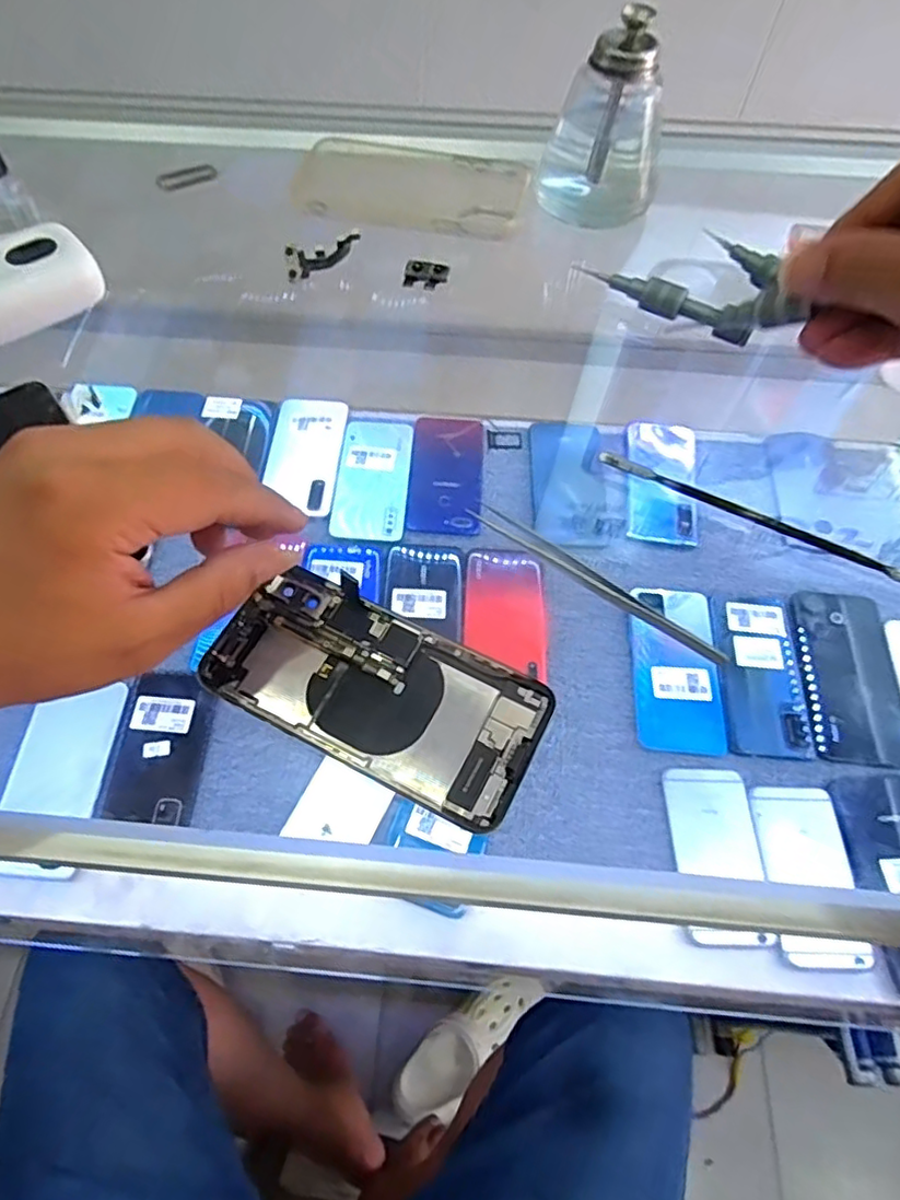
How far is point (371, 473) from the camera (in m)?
0.68
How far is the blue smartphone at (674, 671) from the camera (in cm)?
58.8
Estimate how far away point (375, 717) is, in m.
0.28
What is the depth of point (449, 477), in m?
0.68
